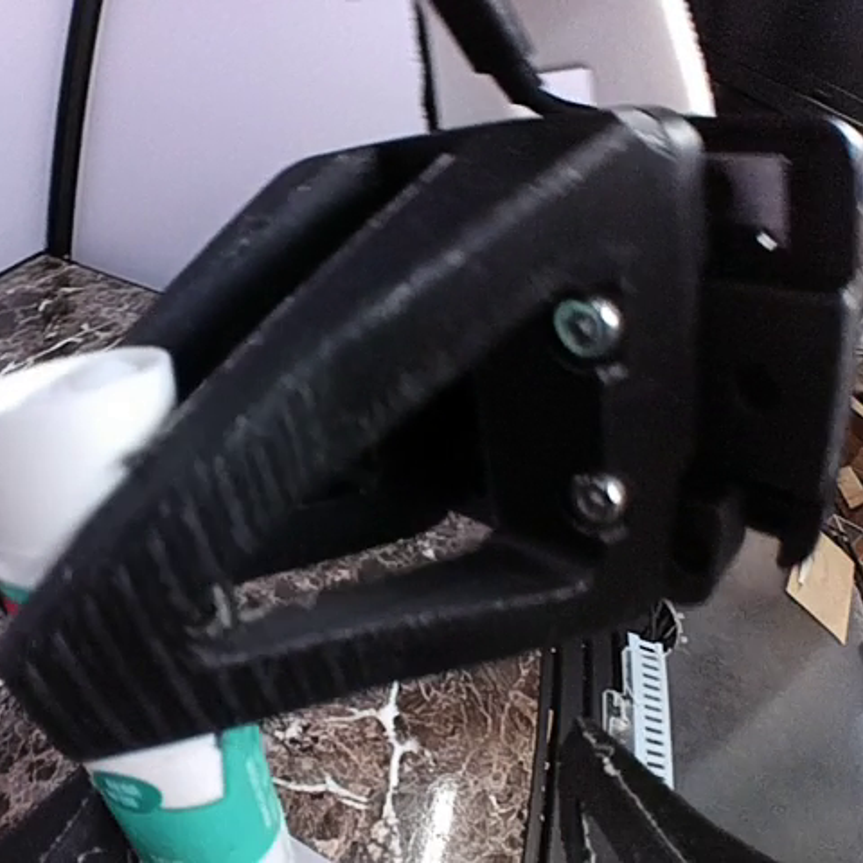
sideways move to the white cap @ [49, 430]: 1 inch left.
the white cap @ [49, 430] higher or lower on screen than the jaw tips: Higher.
